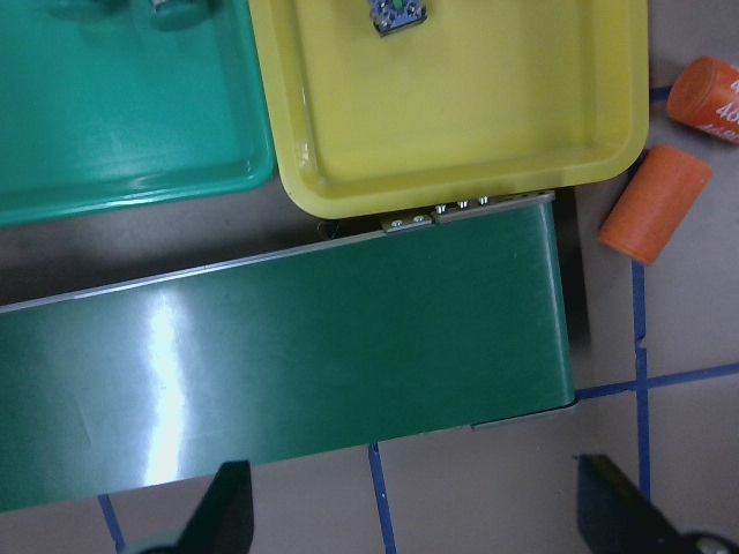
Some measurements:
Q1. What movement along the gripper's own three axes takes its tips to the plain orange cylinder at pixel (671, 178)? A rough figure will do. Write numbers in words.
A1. Right: two hundred seven millimetres, then up: one hundred four millimetres, then forward: two hundred forty-seven millimetres

